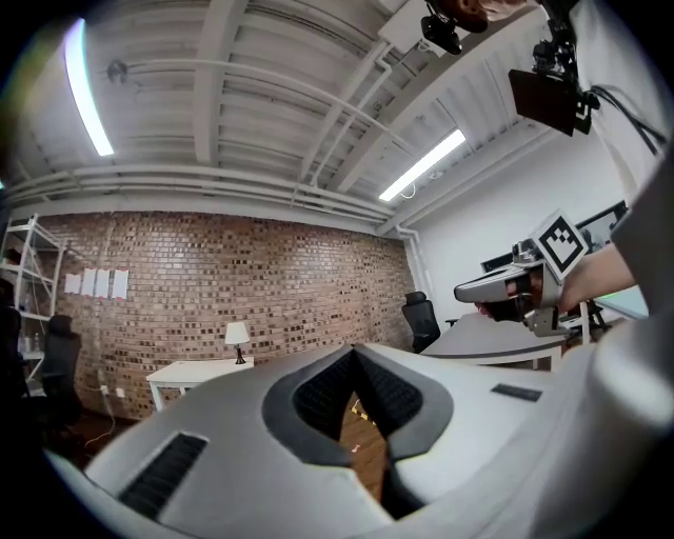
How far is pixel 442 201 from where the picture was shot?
1.989m

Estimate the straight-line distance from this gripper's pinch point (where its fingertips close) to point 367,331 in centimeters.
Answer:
222.0

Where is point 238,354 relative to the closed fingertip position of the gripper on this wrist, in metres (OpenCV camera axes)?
(-0.908, 0.700, 0.998)

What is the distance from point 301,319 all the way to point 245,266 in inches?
33.56

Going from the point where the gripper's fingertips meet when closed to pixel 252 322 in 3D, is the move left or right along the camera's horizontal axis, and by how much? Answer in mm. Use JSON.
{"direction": "left", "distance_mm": 942}

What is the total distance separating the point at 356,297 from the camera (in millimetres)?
2207

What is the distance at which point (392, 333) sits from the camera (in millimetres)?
2361

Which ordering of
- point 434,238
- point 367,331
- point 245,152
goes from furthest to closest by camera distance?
point 434,238 > point 367,331 > point 245,152

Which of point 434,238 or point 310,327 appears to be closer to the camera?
point 310,327

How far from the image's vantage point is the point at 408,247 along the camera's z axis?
10.403 ft

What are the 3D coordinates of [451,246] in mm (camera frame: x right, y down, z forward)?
(1815, -333, 2371)

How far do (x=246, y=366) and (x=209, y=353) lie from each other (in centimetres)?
51.6

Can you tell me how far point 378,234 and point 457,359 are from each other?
7.803 feet

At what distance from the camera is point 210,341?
116.1cm

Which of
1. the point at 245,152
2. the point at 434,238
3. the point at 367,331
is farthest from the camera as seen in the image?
the point at 434,238

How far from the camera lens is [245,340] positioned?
113.6 centimetres

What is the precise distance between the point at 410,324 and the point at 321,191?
1.980 metres

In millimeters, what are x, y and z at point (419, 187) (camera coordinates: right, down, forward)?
(1284, -1334, 2375)

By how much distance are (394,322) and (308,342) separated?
4.776 ft

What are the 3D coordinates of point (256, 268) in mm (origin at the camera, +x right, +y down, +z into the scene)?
(-961, 27, 1615)

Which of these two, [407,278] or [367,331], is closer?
[367,331]

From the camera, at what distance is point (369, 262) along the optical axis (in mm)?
2534

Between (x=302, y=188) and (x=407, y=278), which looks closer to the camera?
(x=302, y=188)

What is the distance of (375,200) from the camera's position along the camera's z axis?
2688 millimetres

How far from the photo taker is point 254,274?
158.7 cm

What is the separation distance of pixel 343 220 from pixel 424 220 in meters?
1.553

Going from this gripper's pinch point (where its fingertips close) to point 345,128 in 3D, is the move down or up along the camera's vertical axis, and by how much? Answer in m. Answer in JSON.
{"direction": "up", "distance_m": 1.231}
